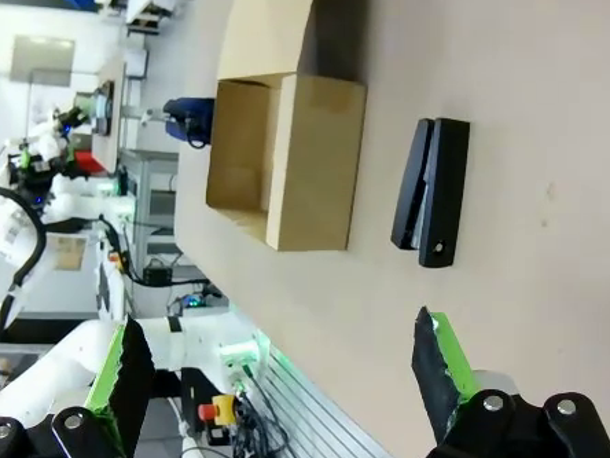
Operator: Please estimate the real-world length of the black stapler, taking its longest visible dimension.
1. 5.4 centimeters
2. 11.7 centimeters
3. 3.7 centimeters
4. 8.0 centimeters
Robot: 2
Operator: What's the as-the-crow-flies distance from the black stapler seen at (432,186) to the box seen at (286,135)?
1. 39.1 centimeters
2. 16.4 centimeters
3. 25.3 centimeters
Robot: 2
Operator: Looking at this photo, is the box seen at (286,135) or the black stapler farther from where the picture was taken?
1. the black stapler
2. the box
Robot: 2
